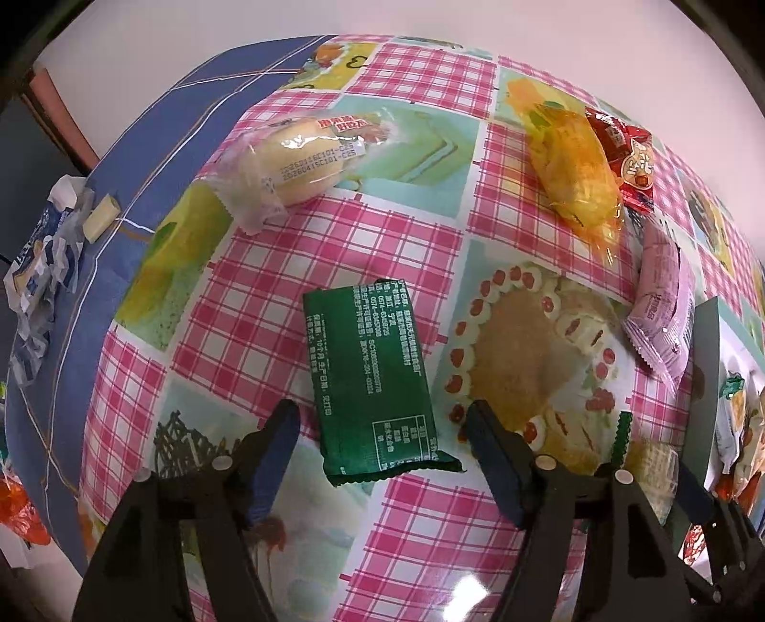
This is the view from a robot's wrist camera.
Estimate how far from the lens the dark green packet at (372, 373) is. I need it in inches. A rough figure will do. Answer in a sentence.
Along the camera's viewing axis, the dark green packet at (372, 373) is 4 in out.

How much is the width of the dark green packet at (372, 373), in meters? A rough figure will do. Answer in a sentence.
From the image, the width of the dark green packet at (372, 373) is estimated at 0.04 m.

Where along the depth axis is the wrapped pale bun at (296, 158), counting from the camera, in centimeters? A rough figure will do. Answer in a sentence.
The wrapped pale bun at (296, 158) lies at roughly 11 cm from the camera.

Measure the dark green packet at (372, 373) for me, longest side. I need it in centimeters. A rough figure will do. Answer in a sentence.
The object referred to as the dark green packet at (372, 373) is roughly 7 cm long.

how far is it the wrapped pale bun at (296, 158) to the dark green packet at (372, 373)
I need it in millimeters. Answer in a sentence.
The distance separating the wrapped pale bun at (296, 158) and the dark green packet at (372, 373) is roughly 99 mm.

